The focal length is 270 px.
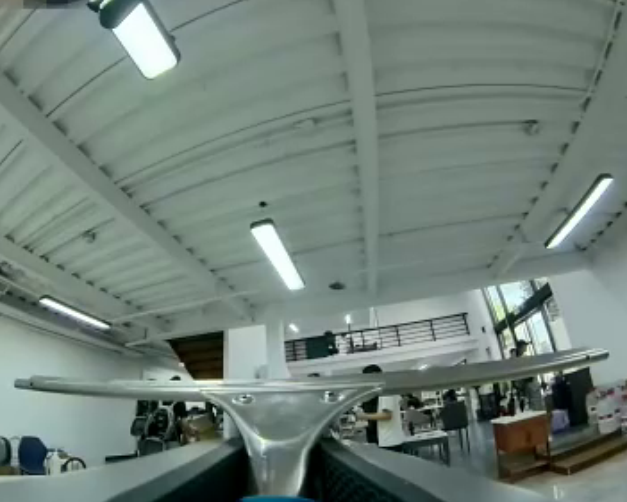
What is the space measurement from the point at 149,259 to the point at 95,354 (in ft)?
10.59

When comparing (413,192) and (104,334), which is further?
(104,334)

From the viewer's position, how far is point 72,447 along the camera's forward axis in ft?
9.50

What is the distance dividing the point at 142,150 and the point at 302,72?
1205 millimetres

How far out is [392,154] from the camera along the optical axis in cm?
209.3

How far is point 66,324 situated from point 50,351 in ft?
1.87

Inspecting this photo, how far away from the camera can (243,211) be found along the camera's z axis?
2.43 metres

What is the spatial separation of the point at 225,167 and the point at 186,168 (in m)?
0.30

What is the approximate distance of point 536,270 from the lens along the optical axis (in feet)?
11.62

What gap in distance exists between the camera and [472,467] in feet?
8.27

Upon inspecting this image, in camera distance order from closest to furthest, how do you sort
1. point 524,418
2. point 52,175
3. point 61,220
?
point 52,175
point 61,220
point 524,418

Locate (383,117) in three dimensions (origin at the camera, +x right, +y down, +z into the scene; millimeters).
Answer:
(474, -919, 1819)

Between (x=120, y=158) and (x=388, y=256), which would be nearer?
(x=120, y=158)

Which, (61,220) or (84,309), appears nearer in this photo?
(61,220)

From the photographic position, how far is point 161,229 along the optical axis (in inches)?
94.95

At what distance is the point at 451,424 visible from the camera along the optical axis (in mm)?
3251

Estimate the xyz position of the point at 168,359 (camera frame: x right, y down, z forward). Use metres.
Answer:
(-3.084, 2.224, 4.924)

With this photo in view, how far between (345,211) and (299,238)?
578mm

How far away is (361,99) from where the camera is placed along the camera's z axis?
155.2 cm

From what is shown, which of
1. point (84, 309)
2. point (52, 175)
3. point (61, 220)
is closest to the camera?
point (52, 175)

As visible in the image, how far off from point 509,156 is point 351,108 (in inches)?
58.42

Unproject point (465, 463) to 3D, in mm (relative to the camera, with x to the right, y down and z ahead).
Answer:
(2120, 2673, 2658)

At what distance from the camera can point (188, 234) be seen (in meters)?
2.58
